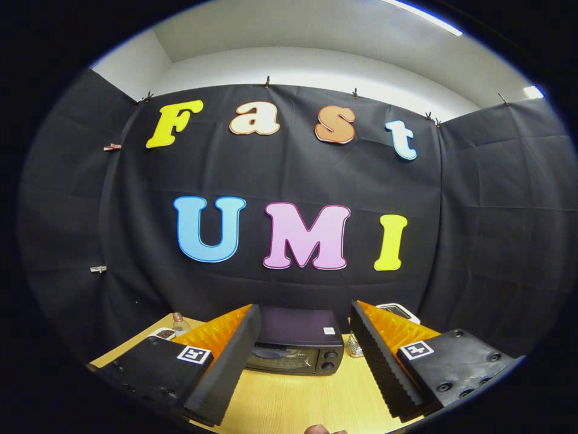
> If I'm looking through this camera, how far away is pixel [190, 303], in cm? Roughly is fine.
78 centimetres
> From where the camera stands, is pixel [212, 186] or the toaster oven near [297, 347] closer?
the toaster oven near [297, 347]
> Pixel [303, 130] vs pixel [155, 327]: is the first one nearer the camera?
no
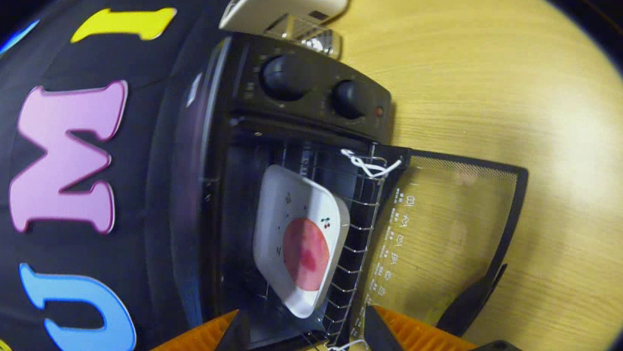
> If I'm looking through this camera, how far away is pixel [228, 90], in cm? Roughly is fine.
13 centimetres
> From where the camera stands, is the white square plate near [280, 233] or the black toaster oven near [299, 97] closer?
the black toaster oven
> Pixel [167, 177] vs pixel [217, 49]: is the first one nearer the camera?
no
